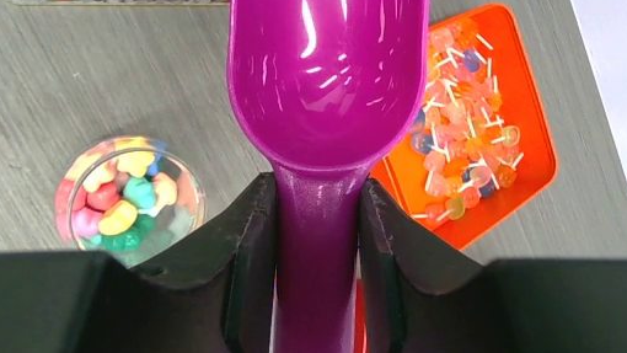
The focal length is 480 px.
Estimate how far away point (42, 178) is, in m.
0.314
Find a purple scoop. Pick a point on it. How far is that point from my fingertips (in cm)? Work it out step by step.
Where the fingertips would meet: pixel (319, 189), depth ≈ 14.9 cm
Purple scoop: pixel (328, 39), depth ≈ 15.1 cm
Forward = object depth - fingertip depth = 15.1 - 14.9 = 0.2 cm
Right of the fingertips ≈ 0.3 cm
Down from the fingertips ≈ -4.7 cm
Straight-line distance = √(forward² + right² + down²) = √(0.2² + 0.3² + (-4.7)²) = 4.7 cm
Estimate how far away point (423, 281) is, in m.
0.071
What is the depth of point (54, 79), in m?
0.319
